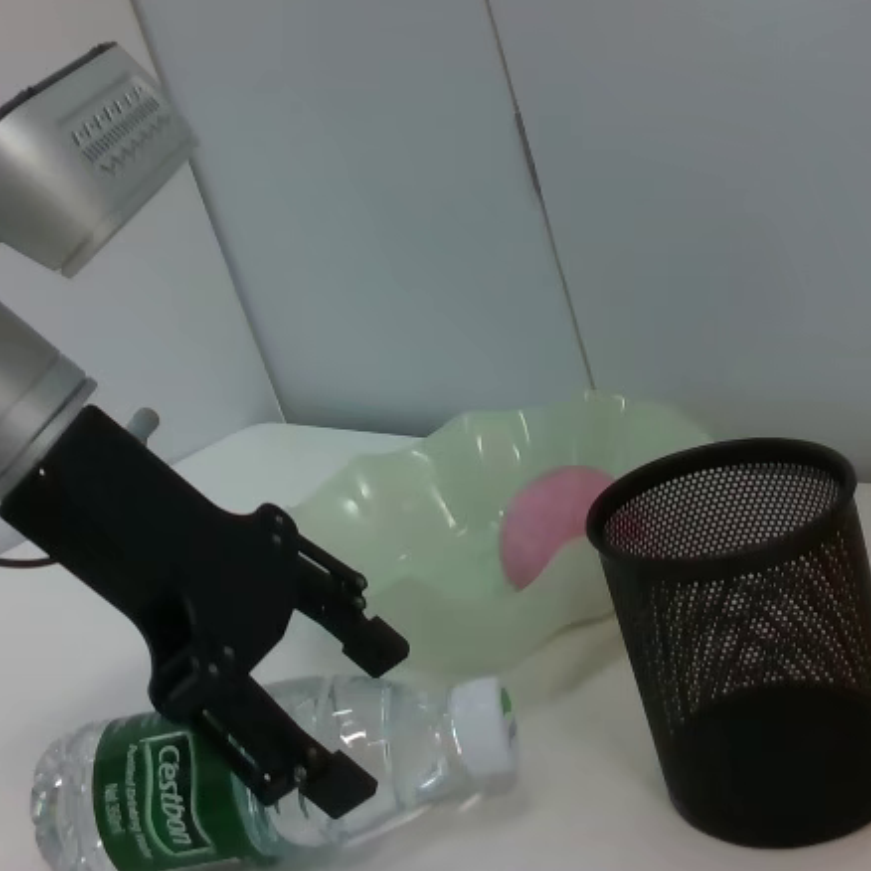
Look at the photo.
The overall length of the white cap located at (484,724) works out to 3.5cm.
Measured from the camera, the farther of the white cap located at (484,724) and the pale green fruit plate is the pale green fruit plate.
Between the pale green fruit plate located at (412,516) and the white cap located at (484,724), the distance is 22.3cm.
